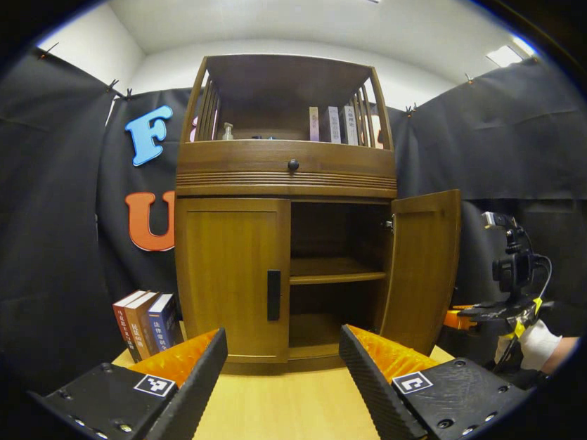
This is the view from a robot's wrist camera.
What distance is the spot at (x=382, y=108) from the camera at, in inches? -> approx. 20.9 inches
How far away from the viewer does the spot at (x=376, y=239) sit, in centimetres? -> approx. 60.2 centimetres
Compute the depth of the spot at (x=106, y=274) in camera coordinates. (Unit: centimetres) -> approx. 73.4 centimetres
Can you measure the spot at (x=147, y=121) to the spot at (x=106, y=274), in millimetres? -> approx. 853 millimetres
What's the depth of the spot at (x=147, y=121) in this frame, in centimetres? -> approx. 83.4 centimetres
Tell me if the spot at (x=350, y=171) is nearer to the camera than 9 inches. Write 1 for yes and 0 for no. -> 0
